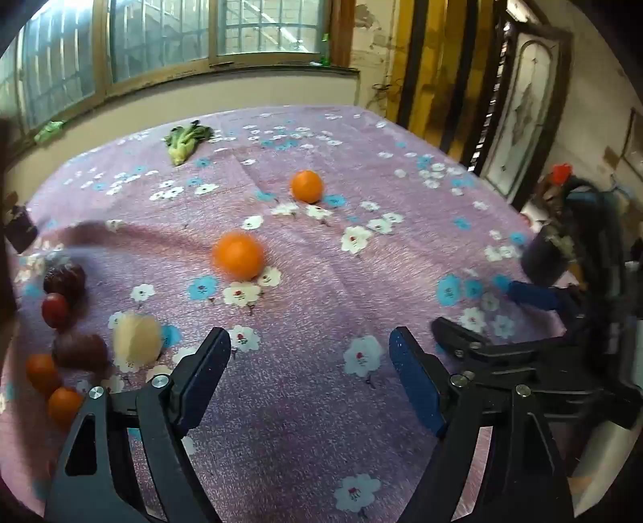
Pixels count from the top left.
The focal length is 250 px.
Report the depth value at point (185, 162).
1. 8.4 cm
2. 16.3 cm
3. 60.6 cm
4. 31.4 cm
4
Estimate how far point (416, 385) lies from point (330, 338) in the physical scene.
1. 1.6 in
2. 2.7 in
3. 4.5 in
2
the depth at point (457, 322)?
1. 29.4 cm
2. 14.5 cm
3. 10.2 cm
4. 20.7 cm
2
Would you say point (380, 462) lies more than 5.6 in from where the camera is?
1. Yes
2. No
2
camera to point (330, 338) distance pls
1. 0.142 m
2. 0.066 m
1
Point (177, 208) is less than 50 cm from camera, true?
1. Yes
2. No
1
